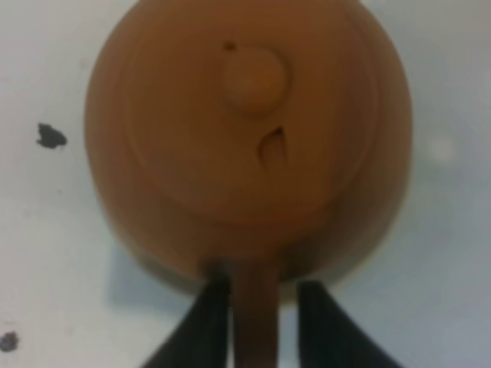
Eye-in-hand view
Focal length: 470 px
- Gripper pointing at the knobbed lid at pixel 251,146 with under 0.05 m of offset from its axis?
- yes
